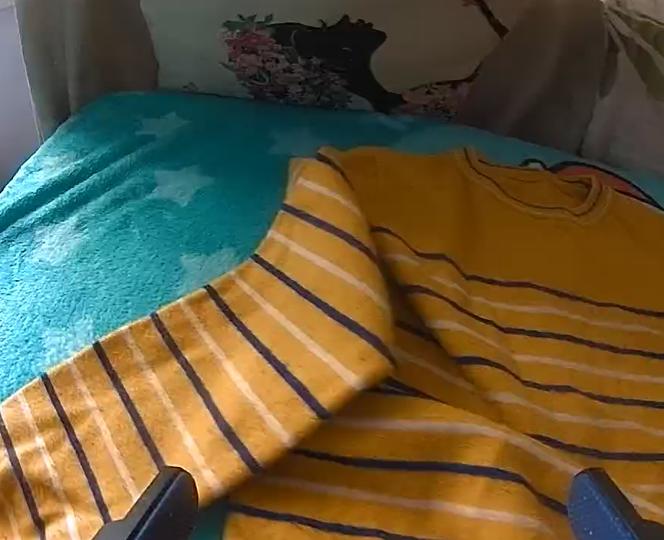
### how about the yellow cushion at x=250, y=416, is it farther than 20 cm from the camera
Not found.

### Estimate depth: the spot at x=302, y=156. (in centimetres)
41.9 cm.

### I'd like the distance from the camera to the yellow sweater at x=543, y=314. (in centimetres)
29.1 cm.

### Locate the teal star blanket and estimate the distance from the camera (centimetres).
x=83, y=238, 34.4 cm

